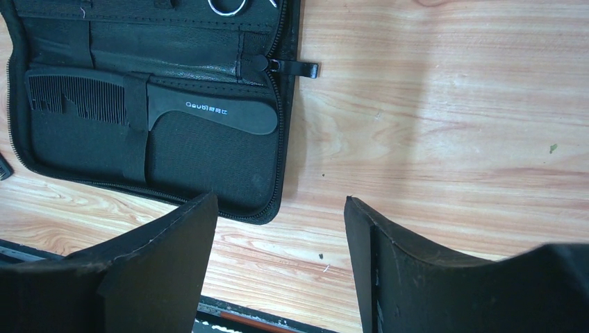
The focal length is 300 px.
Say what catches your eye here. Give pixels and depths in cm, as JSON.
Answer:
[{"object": "case", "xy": [194, 159], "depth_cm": 20.7}, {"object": "handled black comb", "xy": [208, 111], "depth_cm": 19.2}]

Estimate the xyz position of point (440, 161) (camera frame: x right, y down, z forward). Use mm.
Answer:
(89, -2, 178)

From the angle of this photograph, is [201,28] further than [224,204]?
No

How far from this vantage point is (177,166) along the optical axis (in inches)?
8.35

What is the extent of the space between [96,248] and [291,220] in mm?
155

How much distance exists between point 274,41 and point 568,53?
0.479 feet

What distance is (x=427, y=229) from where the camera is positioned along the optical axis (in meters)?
0.196

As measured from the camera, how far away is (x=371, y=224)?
3.91 inches

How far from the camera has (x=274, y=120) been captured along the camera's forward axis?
0.594 ft

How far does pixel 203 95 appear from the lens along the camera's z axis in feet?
0.625

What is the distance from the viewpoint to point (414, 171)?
0.605 ft

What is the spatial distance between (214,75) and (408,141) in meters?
0.127

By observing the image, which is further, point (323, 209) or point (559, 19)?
point (323, 209)

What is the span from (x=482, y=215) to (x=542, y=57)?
9.2cm

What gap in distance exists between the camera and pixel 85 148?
0.230 meters

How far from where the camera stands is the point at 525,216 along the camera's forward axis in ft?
0.575

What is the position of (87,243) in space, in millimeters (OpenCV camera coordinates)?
(-214, 83, 309)

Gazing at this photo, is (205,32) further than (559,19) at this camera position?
Yes
